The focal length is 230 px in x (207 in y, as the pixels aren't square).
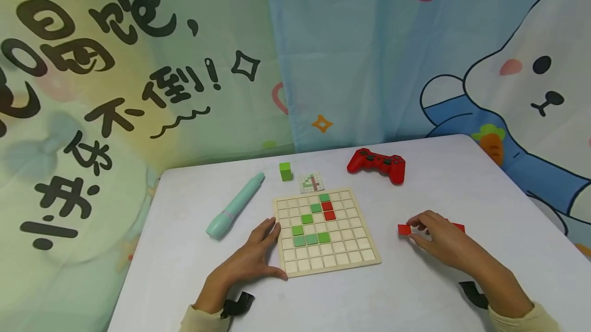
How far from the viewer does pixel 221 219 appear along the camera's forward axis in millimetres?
567

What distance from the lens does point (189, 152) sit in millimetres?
720

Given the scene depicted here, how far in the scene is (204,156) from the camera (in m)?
0.74

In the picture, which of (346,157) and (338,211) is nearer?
(338,211)

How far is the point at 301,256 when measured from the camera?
521mm

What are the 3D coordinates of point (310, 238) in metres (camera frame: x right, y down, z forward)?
(0.054, 0.191, 0.543)

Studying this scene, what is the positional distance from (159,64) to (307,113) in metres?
0.38

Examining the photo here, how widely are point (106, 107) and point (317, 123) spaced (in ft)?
1.72

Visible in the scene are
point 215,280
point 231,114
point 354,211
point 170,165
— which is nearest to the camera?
point 215,280

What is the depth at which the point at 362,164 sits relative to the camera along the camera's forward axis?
0.65 m

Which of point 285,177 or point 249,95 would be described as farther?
point 285,177

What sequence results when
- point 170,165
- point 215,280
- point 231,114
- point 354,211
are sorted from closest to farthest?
point 215,280, point 354,211, point 231,114, point 170,165

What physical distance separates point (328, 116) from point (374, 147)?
17.3 cm

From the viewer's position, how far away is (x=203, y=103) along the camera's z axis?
613 millimetres

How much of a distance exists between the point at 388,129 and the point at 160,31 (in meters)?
0.68

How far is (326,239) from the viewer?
0.54 metres

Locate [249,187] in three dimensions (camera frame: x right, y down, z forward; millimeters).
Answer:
(-104, 63, 623)

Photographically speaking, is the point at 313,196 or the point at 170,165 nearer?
the point at 313,196

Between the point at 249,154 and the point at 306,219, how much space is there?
32.1cm

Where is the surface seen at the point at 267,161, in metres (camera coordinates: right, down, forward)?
(-0.064, -0.019, 0.742)

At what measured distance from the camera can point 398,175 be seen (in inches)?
24.37

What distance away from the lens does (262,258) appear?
0.48 m

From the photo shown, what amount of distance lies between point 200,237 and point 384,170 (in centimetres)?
52.7
